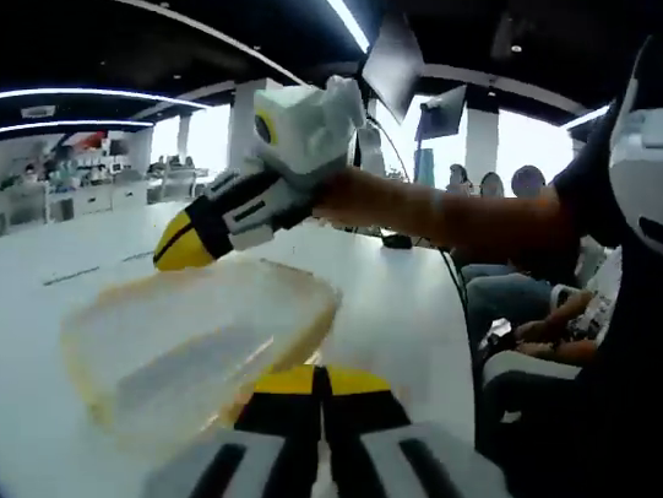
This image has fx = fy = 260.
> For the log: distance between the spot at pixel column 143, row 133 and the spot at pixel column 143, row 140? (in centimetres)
That's roughly 19.8cm.
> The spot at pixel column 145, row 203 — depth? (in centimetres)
The spot at pixel column 145, row 203 sits about 200.4cm away.
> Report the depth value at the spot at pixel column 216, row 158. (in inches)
192.2in or so.
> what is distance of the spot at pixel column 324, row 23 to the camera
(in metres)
I'd say 2.321m.
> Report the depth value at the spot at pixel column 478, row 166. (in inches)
It's about 159.7in away.
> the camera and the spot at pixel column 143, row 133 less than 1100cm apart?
yep
